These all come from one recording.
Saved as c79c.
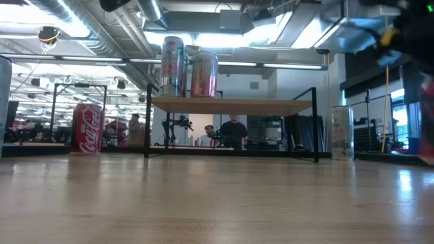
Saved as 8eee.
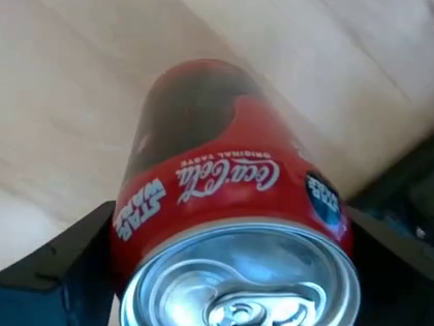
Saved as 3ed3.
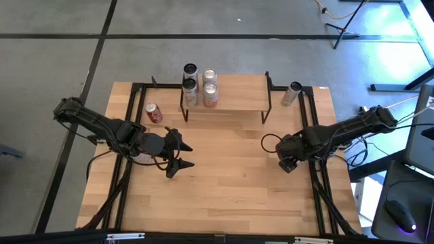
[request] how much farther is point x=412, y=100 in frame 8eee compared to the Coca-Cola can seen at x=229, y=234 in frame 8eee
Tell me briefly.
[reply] Roughly 123 millimetres farther from the camera.
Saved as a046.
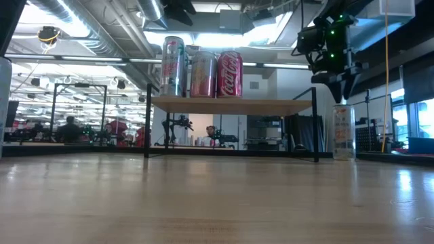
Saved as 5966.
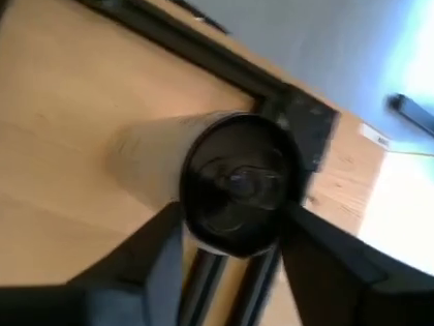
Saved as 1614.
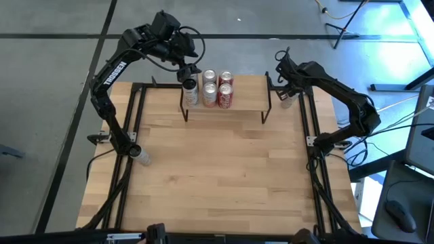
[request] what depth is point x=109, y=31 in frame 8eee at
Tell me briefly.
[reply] Maybe 170 millimetres.
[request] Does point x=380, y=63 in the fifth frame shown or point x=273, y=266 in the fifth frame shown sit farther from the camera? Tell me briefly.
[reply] Point x=380, y=63 in the fifth frame shown is further away.
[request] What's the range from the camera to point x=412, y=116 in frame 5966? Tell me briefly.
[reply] It's 1546 millimetres away.
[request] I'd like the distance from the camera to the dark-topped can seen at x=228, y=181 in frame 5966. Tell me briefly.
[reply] That's 120 millimetres.
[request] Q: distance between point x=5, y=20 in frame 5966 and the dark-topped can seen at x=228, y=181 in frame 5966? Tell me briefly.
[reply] Estimated: 204 millimetres.
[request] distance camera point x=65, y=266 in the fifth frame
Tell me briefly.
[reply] Depth: 246 millimetres.
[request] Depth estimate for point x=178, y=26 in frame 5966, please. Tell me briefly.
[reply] 252 millimetres, roughly.
